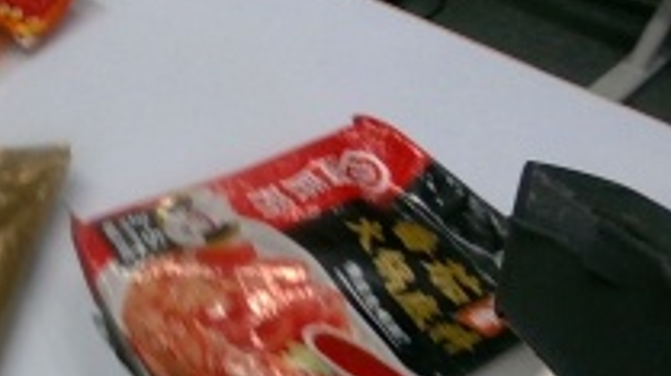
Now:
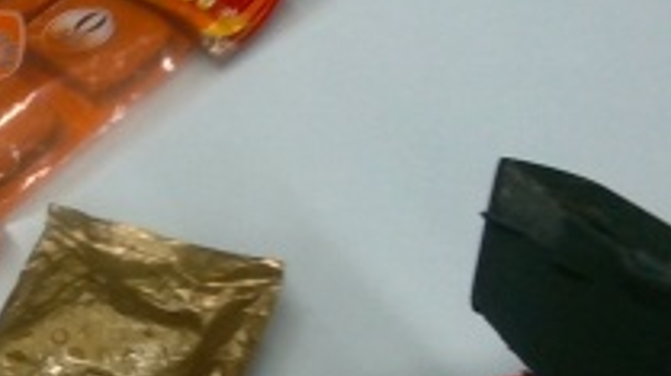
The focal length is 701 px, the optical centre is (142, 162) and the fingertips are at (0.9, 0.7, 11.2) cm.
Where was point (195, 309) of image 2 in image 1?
[13, 181]
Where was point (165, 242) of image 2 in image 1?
out of view
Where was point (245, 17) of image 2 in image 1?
[44, 20]
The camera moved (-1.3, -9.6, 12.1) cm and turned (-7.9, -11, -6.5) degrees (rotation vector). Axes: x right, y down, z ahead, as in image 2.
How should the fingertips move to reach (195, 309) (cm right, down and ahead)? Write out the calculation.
In image 1: (13, 181)
Lens distortion: small
Corrected for the turn = (13, 181) rotated by (7.9, 11, 6.5) degrees = (153, 77)
Parallax in y = 77 - 309 = -232 px
Pixels from centre = 77 - 162 = -85 px
Depth = (focal length · move down - pixels from centre · move ahead) / parallax = (701 · (-9.6) - (-85) · 12.1) / (-232) = (-6729.6 - (-1028.5)) / (-232) = -5701.1 / (-232) = 24.6 cm
Right of the camera = (x - centre x) · depth / focal length = (195 - 142) · 24.6 / 701 = 1.9 cm
Down from the camera = (y - centre y) · depth / focal length = (309 - 162) · 24.6 / 701 = 5.2 cm
From the fingertips = (right, down, depth) - fingertips = (1.9, 5.2, 24.6) - (0.9, 0.7, 11.2) = (1.0, 4.5, 13.4) cm
Between the fingers? no
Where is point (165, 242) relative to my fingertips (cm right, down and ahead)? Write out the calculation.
In image 1: out of view, so can't triangulate
Depth by eye ≈ 26.3 cm
Right of the camera = (x - centre x) · depth / focal length = (165 - 142) · 26.3 / 701 = 0.9 cm
Down from the camera = (y - centre y) · depth / focal length = (242 - 162) · 26.3 / 701 = 3.0 cm
From the fingertips = (right, down, depth) - fingertips = (0.9, 3.0, 26.3) - (0.9, 0.7, 11.2) = (0.0, 2.3, 15.1) cm
Between the fingers? no
